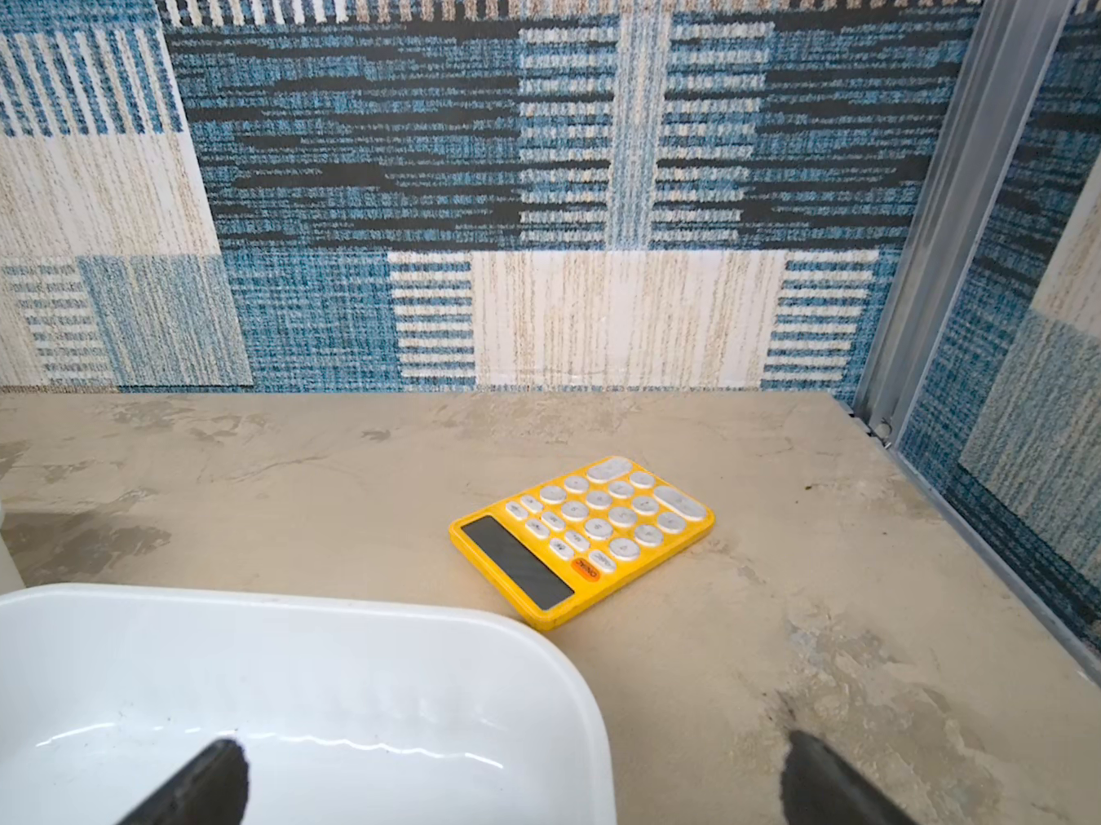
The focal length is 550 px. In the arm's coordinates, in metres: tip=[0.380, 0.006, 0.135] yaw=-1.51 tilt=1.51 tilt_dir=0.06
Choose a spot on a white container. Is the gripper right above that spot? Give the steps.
White container: pixel (377, 658)
Where the gripper would land: below the image
Error right in the image ≈ -0.049 m
Error up in the image ≈ 0.084 m
Image right, in the arm's axes = (cos(yaw), sin(yaw)) = (cos(-1.51), sin(-1.51)) = (0.061, -0.998)
Image up, in the arm's axes = (-sin(yaw), cos(yaw)) = (0.998, 0.061)
Move = error right × image right + error up × image up = -0.049 × (0.061, -0.998) + 0.084 × (0.998, 0.061) = (0.081, 0.054) m
Goal = tip + move = (0.380, 0.006) + (0.081, 0.054) = (0.461, 0.060) m
Distance to move = √(0.081² + 0.054²) = 0.097 m
Lined up (within 0.02 m)? 0.097 ≥ 0.02, so no
